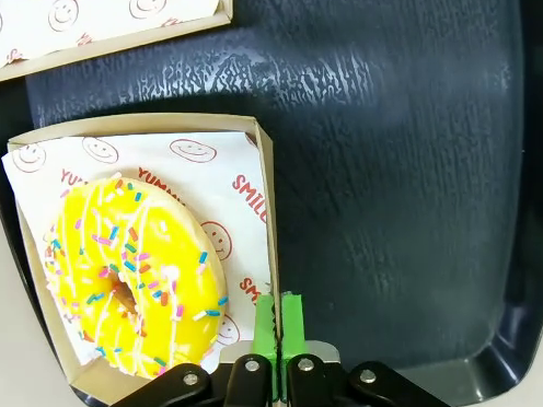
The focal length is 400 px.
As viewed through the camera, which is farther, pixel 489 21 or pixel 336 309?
pixel 336 309

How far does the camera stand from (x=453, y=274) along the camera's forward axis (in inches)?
7.76

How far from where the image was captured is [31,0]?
141 millimetres

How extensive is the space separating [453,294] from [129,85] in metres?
0.20

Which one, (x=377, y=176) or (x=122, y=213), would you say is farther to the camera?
(x=377, y=176)

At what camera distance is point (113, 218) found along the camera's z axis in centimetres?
14.5

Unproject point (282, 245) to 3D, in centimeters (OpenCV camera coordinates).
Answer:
(0.6, 2.1, 19.5)

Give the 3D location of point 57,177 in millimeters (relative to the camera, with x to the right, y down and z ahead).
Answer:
(-94, -12, 158)

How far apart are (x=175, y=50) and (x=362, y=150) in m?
0.10

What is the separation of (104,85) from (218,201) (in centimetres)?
8.4

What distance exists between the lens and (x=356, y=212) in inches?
7.39

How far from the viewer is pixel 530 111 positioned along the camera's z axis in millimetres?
162

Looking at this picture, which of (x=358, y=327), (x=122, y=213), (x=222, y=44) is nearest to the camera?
(x=122, y=213)

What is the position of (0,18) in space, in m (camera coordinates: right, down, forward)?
(-0.125, -0.087, 0.139)

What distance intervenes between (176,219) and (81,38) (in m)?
0.09

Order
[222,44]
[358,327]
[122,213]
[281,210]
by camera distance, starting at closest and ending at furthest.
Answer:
1. [122,213]
2. [222,44]
3. [281,210]
4. [358,327]

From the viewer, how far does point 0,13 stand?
138mm

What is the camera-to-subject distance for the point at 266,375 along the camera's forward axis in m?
0.10

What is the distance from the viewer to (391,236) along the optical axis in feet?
0.63

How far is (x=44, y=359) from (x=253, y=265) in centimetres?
20.7

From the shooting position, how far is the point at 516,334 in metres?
0.20

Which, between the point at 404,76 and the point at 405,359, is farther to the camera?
the point at 405,359

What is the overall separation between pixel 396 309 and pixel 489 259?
0.06m
